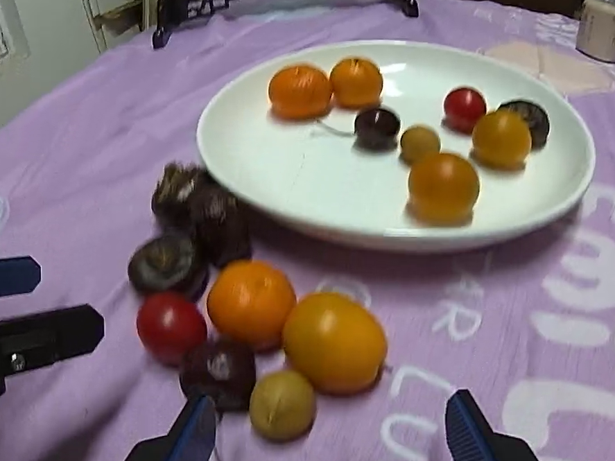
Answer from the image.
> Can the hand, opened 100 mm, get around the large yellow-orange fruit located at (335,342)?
Yep
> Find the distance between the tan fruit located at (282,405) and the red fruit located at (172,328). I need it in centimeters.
5.7
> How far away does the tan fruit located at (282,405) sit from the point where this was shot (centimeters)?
14.6
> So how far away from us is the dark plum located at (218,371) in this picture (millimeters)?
152
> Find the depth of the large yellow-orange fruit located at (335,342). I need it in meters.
0.151
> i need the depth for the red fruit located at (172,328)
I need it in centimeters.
16.6
